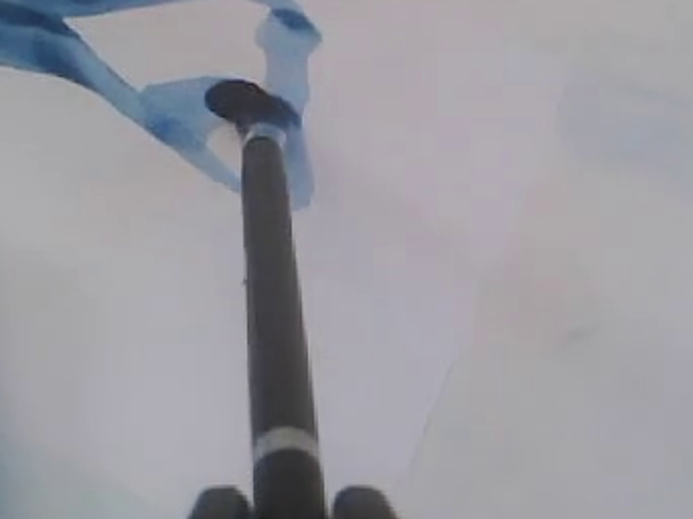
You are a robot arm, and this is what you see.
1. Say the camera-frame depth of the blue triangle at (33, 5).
14.6in
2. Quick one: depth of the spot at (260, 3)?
15.1in
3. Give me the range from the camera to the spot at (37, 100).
14.1in
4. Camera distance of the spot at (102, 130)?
14.1in
